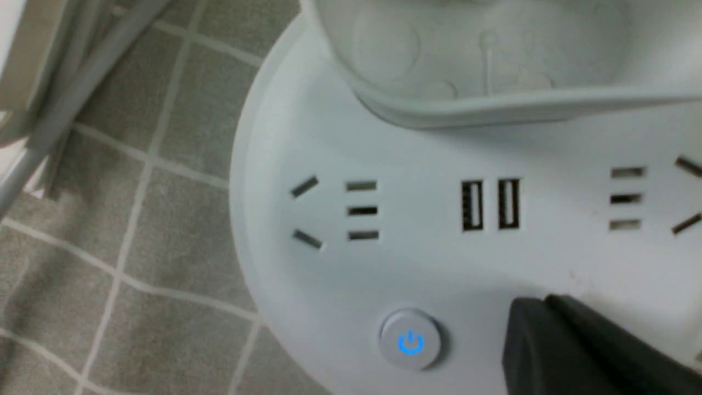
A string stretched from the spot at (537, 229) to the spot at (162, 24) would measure 120 millimetres.
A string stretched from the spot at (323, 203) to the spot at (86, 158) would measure 84 millimetres.
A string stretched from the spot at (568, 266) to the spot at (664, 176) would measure 30 millimetres.
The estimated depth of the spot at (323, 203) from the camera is 125 millimetres.
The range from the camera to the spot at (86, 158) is 157 millimetres.
